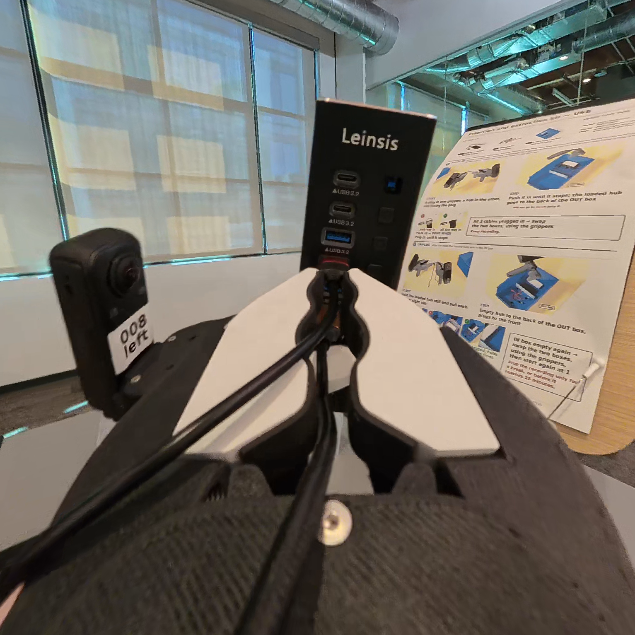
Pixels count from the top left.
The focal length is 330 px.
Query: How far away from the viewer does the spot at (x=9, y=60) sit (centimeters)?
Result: Depth: 203.7 cm.
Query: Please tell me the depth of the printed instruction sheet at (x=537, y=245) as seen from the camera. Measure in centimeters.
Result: Approximately 37.9 cm.
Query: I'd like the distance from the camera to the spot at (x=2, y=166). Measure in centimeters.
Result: 213.3 cm, roughly.
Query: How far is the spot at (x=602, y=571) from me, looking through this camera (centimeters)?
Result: Roughly 4.9 cm.
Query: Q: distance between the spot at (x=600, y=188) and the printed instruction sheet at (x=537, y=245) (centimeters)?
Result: approx 8.5 cm
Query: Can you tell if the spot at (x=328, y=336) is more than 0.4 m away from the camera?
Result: No
